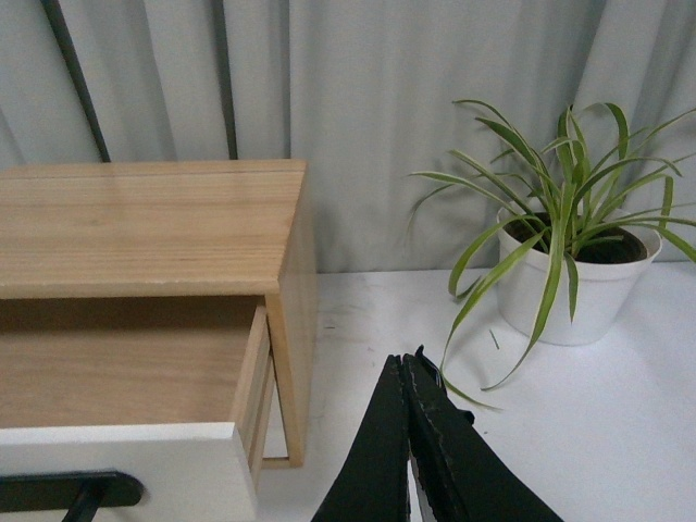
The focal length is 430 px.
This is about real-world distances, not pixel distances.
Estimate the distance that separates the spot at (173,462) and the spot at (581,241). approx. 49.9 cm
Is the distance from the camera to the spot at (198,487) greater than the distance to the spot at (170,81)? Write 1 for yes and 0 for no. 0
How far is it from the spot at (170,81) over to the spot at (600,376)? approx. 59.7 cm
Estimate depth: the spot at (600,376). approx. 49.3 cm
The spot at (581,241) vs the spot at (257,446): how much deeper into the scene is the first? approx. 26.8 cm
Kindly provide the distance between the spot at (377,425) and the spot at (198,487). approx. 18.4 cm
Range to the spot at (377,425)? approx. 7.5 cm
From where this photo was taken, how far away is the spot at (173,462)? approx. 20.5 cm
